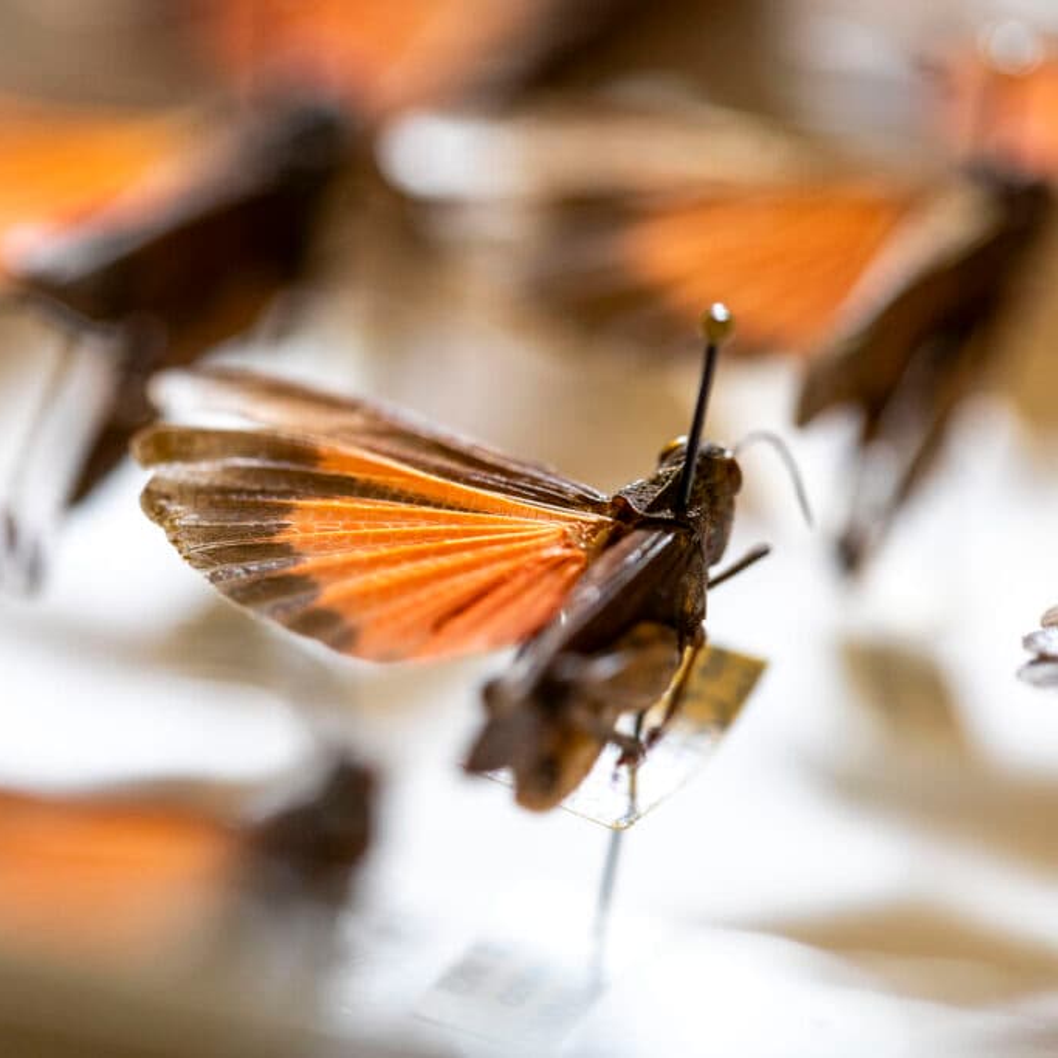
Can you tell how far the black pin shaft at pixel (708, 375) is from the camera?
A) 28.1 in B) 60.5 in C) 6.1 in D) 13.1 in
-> C
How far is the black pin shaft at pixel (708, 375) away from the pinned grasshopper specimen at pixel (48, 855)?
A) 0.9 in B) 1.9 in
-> B
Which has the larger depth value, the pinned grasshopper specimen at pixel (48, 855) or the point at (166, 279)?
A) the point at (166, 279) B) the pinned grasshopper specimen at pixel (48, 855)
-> A
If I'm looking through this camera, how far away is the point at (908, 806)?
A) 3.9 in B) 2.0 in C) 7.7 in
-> C
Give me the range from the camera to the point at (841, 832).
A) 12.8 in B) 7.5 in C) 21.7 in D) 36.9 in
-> B
